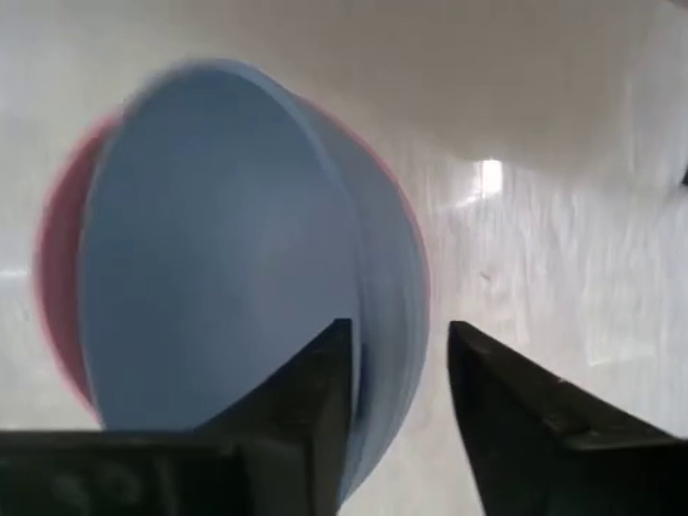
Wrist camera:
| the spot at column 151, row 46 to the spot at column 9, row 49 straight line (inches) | 3.3 |
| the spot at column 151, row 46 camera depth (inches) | 10.3 |
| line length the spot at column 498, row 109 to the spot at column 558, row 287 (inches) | 4.1 |
